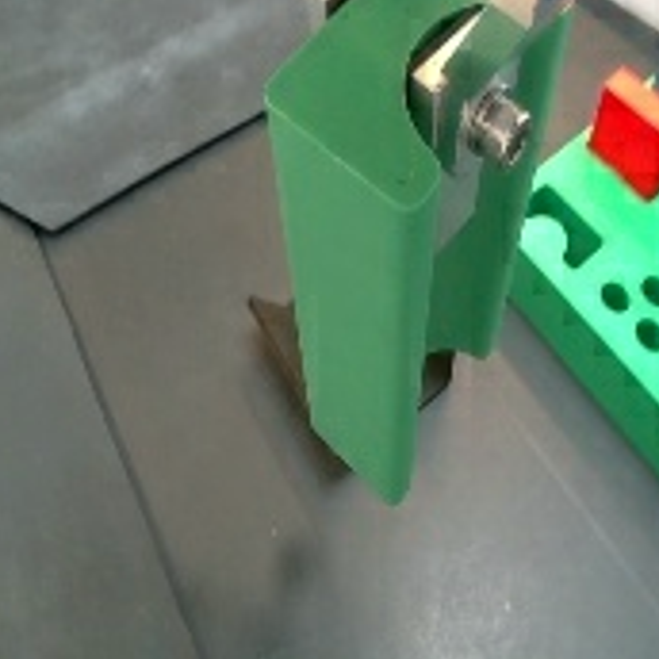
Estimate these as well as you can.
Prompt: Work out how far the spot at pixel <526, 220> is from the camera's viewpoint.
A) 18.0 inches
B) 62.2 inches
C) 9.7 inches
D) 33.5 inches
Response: A

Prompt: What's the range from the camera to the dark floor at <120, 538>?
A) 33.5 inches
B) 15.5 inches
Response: B

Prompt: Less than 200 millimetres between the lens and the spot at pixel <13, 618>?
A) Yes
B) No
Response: B

